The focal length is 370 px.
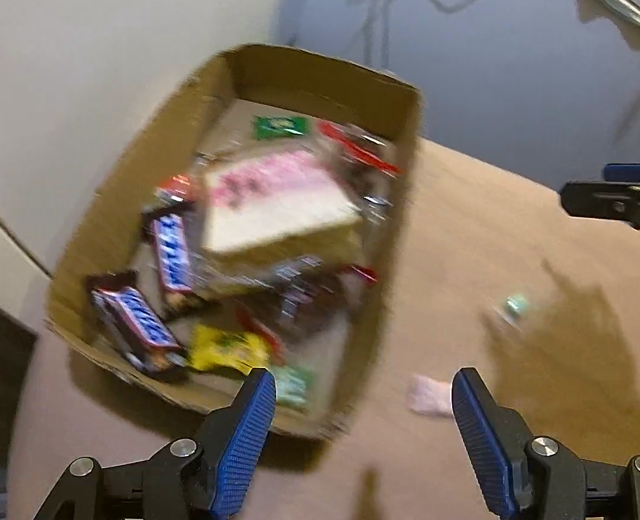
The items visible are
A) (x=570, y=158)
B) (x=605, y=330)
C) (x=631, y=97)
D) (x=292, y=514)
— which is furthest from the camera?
(x=570, y=158)

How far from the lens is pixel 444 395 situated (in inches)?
8.25

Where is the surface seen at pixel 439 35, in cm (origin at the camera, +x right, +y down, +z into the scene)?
(20.2, -41.4, 55.5)

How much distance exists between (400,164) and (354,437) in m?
0.188

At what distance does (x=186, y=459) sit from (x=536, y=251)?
0.302 m

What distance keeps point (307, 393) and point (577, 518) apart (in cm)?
16.9

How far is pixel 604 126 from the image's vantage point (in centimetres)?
56.4

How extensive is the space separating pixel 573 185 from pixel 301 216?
0.139 meters

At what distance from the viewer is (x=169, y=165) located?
0.245 m

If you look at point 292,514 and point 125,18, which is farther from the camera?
point 125,18

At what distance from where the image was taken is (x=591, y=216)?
146 millimetres

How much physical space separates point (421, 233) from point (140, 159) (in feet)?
0.674

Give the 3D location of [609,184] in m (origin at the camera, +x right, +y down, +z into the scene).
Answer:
(0.134, -0.039, 0.132)

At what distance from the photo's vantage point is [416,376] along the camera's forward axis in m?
0.217

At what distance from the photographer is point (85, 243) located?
0.589 feet

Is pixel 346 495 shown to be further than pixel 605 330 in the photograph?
No

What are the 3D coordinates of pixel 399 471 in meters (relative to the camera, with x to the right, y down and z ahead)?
(0.044, 0.123, 0.186)

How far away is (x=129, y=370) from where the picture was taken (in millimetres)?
151

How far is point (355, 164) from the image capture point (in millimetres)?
225

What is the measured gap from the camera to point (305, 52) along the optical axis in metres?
0.263

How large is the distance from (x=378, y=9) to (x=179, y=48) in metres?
0.429

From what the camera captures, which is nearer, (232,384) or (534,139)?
(232,384)

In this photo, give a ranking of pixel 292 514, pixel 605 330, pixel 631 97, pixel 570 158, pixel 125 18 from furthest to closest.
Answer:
pixel 570 158 > pixel 631 97 > pixel 605 330 > pixel 125 18 > pixel 292 514
